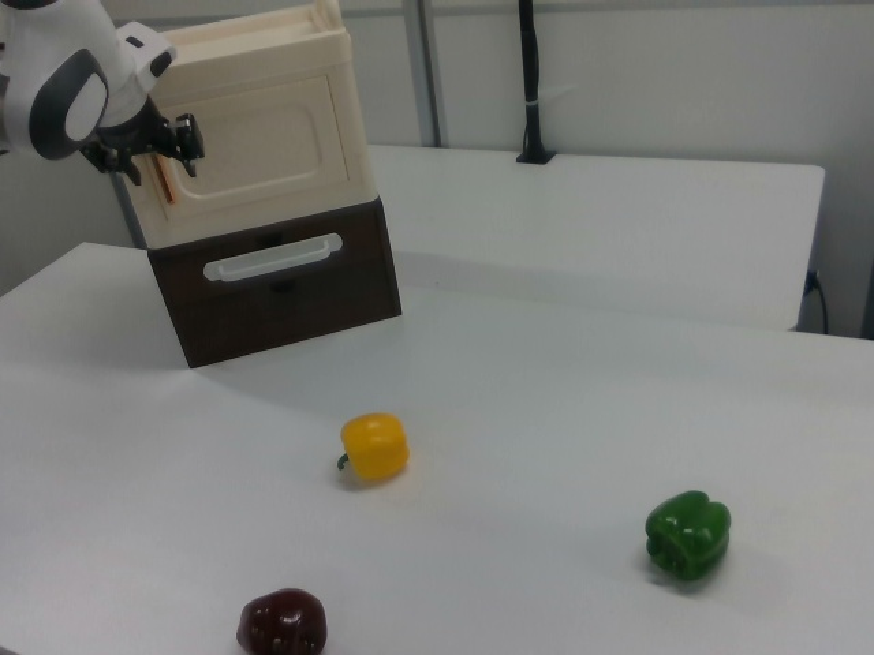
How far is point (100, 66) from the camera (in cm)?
85.0
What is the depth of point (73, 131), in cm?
81.7
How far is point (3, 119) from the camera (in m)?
0.788
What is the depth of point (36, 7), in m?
0.772
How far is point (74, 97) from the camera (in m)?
0.801
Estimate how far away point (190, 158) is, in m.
1.081
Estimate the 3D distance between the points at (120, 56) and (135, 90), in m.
0.045
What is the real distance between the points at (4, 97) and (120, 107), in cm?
14.8
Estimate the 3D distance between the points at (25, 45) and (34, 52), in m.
0.010
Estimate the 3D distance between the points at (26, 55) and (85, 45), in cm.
6.0
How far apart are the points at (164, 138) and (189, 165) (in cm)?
6.9
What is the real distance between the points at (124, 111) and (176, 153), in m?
0.131
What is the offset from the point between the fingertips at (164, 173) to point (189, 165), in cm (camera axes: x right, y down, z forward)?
4.1, -0.6, -2.6
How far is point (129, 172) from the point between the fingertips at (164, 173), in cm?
5.0
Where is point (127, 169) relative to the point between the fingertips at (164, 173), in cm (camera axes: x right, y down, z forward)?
-3.6, 0.1, -3.7
